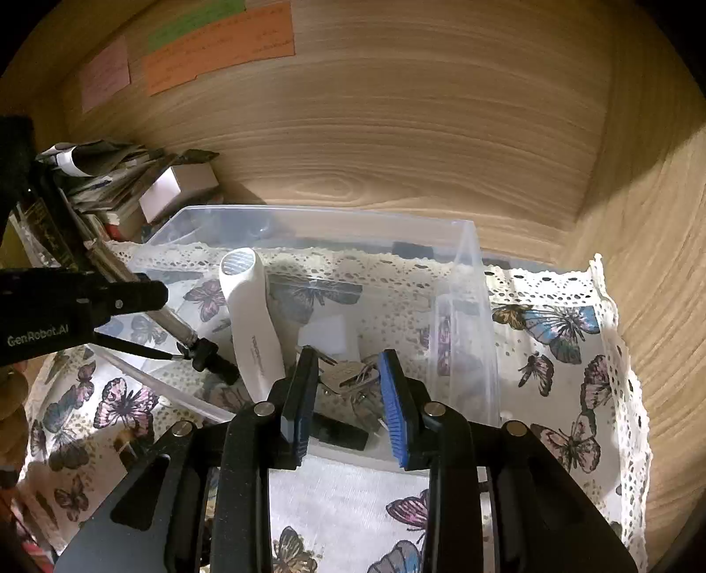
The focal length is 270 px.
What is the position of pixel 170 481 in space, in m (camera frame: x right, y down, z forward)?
(-0.044, 0.047, 0.045)

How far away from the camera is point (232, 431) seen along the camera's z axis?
6.5cm

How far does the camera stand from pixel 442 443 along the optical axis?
0.203ft

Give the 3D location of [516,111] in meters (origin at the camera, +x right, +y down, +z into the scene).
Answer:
(0.158, -0.168, 0.174)

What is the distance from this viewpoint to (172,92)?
0.677 feet

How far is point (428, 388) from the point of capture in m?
0.17

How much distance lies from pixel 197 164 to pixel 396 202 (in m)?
0.23

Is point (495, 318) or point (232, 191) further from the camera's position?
point (232, 191)

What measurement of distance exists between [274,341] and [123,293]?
4.08 inches

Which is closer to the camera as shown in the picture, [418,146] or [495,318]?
[495,318]

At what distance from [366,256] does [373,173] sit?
0.299 feet

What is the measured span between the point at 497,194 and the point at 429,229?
0.413 ft

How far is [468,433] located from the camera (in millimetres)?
64

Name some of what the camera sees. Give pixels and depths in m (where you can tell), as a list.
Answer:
- clear plastic bin (468, 247)
- silver flashlight (174, 324): 0.156 m

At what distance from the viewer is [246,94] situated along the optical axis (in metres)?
0.21

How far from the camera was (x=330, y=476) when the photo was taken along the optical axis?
0.13 meters

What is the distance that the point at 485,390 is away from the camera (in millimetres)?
98

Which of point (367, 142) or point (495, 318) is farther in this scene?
point (367, 142)
